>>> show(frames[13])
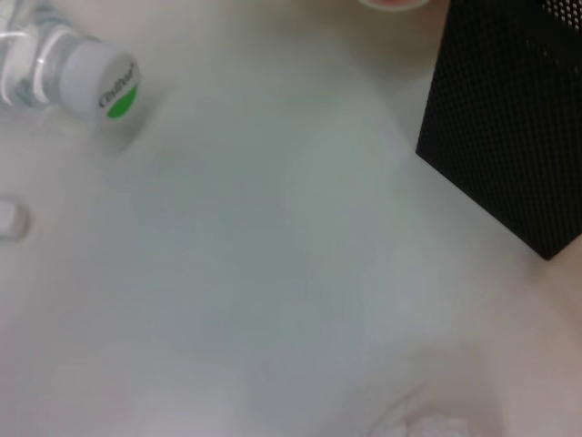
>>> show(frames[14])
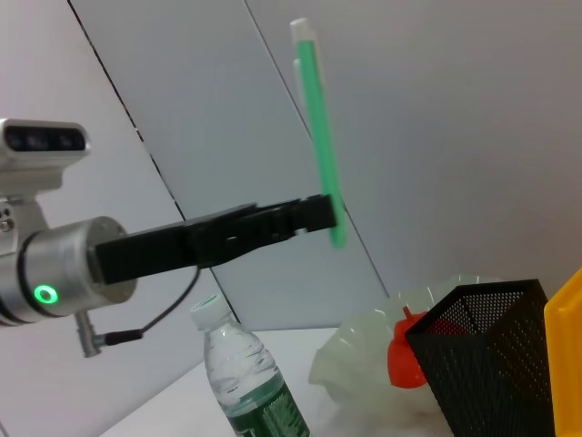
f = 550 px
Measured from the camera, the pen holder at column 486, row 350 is 34.5 cm away.
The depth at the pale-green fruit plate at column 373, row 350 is 61.6 cm.
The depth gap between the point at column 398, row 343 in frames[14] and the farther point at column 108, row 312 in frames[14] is 39.6 cm.
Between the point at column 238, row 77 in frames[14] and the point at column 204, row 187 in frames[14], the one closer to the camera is the point at column 238, row 77 in frames[14].
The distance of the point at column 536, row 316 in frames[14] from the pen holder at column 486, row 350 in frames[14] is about 4.9 cm.
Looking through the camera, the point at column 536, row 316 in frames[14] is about 36.8 cm away.
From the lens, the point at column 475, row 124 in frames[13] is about 19.3 cm away.
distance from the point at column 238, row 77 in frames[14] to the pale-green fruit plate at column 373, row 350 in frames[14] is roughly 38.6 cm
